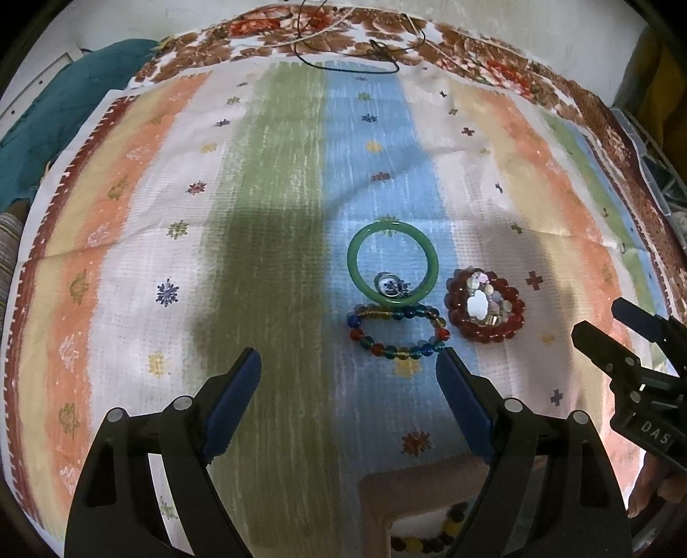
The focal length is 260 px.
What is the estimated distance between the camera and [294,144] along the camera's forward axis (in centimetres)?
25.5

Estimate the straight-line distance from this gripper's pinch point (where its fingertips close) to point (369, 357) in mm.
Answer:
53

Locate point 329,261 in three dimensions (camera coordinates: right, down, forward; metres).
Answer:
(-0.015, -0.017, 0.205)

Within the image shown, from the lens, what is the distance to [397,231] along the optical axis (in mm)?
221

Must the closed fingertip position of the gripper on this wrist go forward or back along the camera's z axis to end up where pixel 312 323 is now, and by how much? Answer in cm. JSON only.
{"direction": "forward", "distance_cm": 5.4}

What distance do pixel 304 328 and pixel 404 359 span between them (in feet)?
0.245

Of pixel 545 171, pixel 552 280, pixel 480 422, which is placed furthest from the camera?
pixel 545 171

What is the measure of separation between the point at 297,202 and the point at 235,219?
0.057 metres

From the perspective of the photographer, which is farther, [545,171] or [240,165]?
[545,171]

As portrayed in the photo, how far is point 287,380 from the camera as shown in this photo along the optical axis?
0.165 m

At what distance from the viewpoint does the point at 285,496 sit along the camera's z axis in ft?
0.418

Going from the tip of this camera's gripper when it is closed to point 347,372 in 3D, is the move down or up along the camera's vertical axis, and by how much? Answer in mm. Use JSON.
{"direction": "down", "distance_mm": 26}

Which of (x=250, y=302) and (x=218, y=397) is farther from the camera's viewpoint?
(x=250, y=302)

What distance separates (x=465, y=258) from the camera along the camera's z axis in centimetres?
21.6

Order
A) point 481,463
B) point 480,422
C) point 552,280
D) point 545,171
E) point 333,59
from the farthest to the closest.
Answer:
point 333,59 → point 545,171 → point 552,280 → point 481,463 → point 480,422

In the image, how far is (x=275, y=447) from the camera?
0.143m

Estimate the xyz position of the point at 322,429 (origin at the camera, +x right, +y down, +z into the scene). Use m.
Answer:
(-0.017, 0.095, 0.153)

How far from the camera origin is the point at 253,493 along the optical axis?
0.125 meters

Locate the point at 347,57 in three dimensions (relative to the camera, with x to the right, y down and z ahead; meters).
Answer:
(-0.002, -0.446, 0.381)

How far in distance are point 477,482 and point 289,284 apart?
0.703 ft

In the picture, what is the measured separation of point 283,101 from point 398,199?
8.78 inches

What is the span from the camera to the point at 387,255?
0.695 feet

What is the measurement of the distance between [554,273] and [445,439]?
0.674 ft

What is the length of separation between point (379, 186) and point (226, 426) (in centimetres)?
22.9

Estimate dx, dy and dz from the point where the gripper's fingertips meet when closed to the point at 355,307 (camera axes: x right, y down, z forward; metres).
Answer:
(0.005, -0.017, 0.062)

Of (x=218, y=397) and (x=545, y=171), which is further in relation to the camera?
(x=545, y=171)

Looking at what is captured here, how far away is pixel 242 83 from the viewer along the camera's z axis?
0.311 meters
